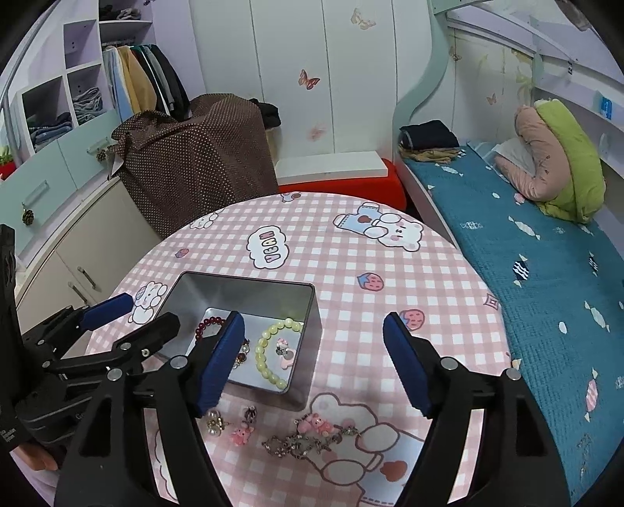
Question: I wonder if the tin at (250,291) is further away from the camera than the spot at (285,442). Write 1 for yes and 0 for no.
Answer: 1

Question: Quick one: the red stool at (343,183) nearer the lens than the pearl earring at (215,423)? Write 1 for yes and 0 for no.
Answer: 0

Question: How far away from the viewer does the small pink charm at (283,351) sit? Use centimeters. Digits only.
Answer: 21.9

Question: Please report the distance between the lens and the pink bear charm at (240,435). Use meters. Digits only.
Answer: 0.158

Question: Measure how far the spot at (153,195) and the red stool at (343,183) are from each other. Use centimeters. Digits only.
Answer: 91.1

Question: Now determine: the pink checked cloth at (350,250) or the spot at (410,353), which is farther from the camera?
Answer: pink checked cloth at (350,250)

